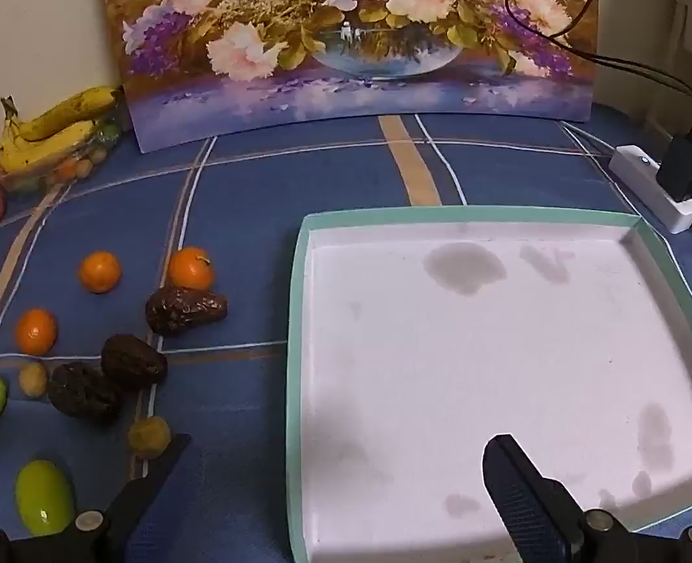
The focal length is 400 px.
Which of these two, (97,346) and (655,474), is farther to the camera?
(97,346)

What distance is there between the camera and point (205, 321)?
0.248 meters

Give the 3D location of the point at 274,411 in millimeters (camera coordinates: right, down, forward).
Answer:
(-41, 73, 214)

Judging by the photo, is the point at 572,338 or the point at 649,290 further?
the point at 649,290

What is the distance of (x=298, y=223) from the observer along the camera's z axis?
12.32 inches

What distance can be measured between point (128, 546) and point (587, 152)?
517 millimetres

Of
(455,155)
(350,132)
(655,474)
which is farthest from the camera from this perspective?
(350,132)

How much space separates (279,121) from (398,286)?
27.5cm

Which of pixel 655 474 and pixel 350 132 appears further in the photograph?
pixel 350 132

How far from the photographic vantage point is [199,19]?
1.135 ft

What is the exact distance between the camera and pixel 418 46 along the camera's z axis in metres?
0.387

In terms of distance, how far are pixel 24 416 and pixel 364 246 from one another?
0.291 m

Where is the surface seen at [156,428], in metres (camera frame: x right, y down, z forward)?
(-0.106, 0.079, 0.191)

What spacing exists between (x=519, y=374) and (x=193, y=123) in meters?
0.424

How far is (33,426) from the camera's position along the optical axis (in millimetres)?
205

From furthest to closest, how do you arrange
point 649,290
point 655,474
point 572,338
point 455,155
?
point 455,155
point 649,290
point 572,338
point 655,474

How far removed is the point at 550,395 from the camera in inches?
8.18

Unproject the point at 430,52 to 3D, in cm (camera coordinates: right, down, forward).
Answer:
(9.5, -26.4, 39.2)

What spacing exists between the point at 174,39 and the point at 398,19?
0.247 metres

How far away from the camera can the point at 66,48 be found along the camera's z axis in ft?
1.221

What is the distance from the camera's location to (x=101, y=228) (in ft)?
1.105

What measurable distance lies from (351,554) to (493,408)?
112mm

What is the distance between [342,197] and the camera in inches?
12.98
